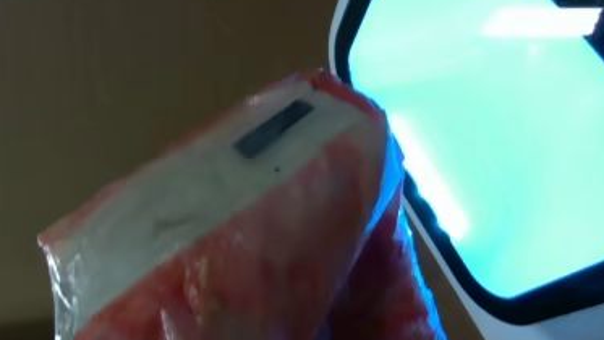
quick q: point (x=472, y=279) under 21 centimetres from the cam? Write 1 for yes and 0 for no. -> 1
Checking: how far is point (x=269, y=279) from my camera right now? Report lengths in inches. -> Roughly 3.0 inches.
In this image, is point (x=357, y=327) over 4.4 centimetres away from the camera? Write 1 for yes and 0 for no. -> 1
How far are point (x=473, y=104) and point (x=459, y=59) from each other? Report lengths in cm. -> Roughly 0.9 centimetres.
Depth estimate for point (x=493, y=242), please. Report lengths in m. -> Roughly 0.111 metres.
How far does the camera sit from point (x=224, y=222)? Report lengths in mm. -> Roughly 77 millimetres.
